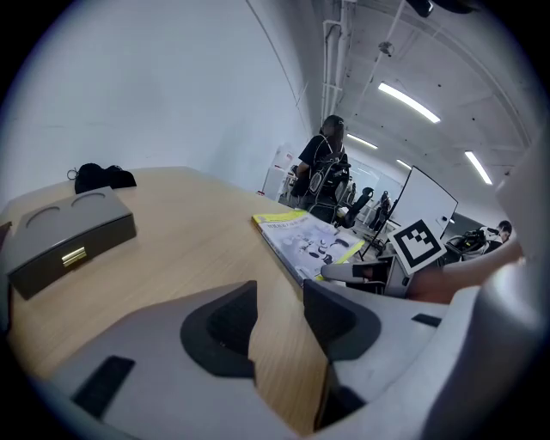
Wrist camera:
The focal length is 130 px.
Give the depth of point (x=277, y=189) relative to the camera. (Unit: centimetres)
223.4 cm.

Let me know the depth of point (x=368, y=273). (Unit: centimetres)
15.9 cm.

I'm trying to figure out if point (x=369, y=153) or point (x=300, y=225) is closer to the camera. Which?
Point (x=300, y=225).

